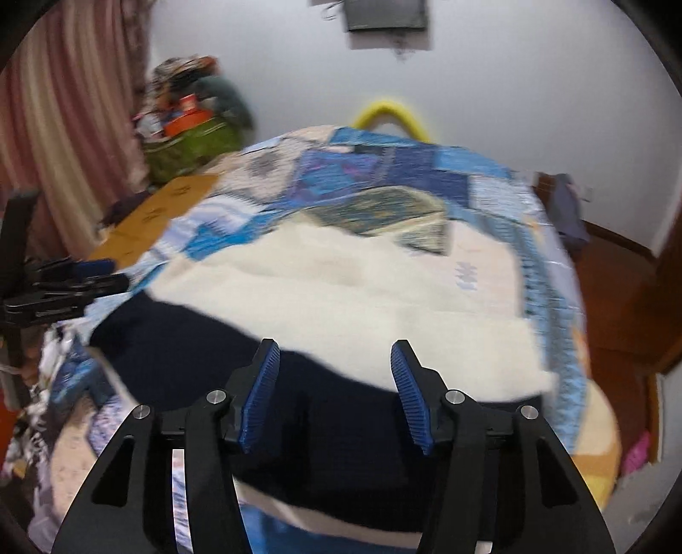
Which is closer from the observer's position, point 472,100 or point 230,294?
point 230,294

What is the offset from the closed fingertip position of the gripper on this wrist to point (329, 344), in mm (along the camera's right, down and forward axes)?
(-4, 11, 70)

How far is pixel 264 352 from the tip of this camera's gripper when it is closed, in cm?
4.1

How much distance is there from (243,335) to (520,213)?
53.2 centimetres

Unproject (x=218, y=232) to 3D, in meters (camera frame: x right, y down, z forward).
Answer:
(-0.253, -0.111, 0.537)

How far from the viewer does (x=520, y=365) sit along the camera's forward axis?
15.3cm

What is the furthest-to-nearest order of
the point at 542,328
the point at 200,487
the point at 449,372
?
the point at 542,328
the point at 449,372
the point at 200,487

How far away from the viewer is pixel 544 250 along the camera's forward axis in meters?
0.35

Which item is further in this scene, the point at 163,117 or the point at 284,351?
the point at 163,117

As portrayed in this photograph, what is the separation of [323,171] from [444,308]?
18.95 inches

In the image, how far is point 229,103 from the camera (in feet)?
4.18

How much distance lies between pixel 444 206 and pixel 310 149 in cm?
44.8

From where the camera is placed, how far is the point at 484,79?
2.756 feet

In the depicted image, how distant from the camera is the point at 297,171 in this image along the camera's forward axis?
0.61 m

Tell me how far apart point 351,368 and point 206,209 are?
0.55 m

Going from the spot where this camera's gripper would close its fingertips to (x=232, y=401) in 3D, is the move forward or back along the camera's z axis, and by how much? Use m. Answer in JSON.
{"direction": "back", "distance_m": 0.056}

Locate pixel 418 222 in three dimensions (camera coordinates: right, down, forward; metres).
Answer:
(0.111, -0.078, 0.325)

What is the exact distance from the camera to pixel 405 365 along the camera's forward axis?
0.10 metres

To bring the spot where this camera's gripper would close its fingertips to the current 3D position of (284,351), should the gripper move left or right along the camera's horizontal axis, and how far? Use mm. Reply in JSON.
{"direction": "left", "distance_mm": 39}

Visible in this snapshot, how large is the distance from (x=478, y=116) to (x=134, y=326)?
153.4 cm

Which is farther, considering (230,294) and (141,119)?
(141,119)

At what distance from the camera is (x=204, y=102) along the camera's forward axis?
1194 millimetres

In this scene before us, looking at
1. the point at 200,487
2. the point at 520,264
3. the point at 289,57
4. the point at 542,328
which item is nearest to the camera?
the point at 200,487

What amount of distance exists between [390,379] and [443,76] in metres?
1.42

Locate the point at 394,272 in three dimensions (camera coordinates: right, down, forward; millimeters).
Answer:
(57, -10, 242)

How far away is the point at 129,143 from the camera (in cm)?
123.5

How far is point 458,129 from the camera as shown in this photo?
110.7 centimetres
